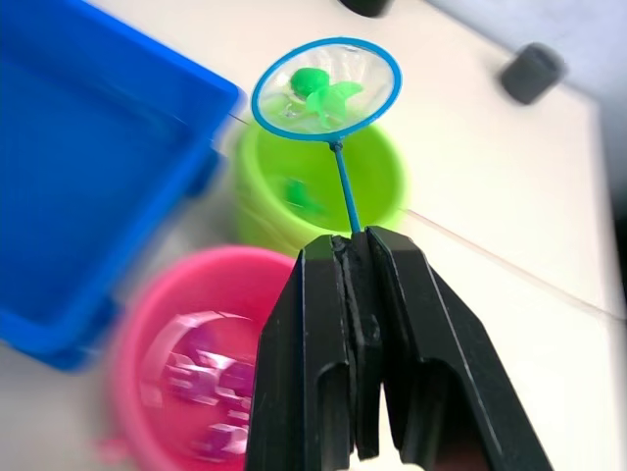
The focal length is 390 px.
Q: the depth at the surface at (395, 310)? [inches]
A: 2.5 in
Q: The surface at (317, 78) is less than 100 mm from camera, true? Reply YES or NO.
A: NO
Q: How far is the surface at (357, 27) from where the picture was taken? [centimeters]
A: 50.2 cm
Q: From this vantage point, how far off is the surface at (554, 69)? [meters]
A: 0.530 m
